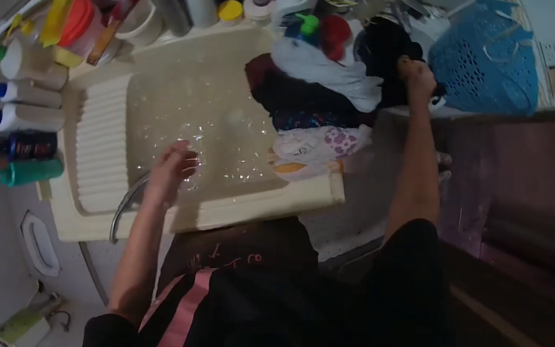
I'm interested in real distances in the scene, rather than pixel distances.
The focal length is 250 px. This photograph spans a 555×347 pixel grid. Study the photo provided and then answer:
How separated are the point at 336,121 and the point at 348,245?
3.576 ft

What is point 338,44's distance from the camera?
0.532m

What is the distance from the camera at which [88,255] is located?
114.2cm

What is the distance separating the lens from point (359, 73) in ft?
1.519

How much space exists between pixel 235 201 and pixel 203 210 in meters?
0.077

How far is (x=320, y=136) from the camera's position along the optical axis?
0.479 meters

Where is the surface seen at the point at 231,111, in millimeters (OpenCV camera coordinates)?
(-121, -162, 626)

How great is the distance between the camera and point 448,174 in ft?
4.530

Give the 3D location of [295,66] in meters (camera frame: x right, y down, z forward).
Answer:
(0.035, -0.204, 0.442)

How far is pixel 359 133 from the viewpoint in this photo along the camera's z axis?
1.604 feet

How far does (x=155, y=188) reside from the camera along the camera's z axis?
14.50 inches

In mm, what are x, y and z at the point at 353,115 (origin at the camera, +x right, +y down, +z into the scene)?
(171, -129, 521)

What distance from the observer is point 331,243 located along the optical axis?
55.45 inches

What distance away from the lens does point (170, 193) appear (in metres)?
0.404

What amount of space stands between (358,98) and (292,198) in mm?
264

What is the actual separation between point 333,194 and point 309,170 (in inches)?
3.43

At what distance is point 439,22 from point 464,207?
1.430m
